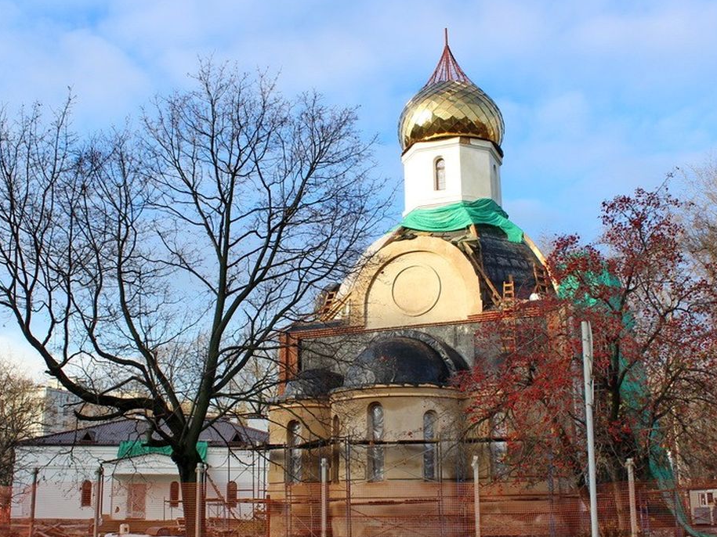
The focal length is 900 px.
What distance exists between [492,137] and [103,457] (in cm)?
2395

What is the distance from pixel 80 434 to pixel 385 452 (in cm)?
2691

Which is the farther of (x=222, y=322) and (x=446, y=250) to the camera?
(x=446, y=250)

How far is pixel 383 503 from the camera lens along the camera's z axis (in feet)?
67.7

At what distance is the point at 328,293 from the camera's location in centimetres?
2447

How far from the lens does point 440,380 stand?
24.3 m

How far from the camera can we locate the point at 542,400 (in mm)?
15190

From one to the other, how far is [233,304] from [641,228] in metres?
8.18

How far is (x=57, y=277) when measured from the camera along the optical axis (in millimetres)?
18281

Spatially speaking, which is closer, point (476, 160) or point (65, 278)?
point (65, 278)

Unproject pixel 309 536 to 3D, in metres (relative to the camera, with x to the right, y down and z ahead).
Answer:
(-1.29, 7.00, 23.41)

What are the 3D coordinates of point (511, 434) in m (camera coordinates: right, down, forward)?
(2.86, 3.12, 16.73)

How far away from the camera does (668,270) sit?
1535cm

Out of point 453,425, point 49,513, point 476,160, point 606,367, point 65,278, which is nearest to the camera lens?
point 606,367

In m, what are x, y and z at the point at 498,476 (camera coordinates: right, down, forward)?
(2.97, 4.41, 18.92)

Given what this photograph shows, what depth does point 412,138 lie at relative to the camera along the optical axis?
34063mm

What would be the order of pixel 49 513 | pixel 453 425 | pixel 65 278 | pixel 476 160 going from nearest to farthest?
pixel 65 278 < pixel 453 425 < pixel 476 160 < pixel 49 513

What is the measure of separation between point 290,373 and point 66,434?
83.3 feet

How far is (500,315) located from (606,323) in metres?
4.34

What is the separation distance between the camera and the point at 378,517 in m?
17.6

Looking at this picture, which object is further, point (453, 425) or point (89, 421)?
point (453, 425)

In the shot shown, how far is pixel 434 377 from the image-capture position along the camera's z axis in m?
24.1

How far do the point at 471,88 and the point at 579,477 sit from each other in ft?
70.6
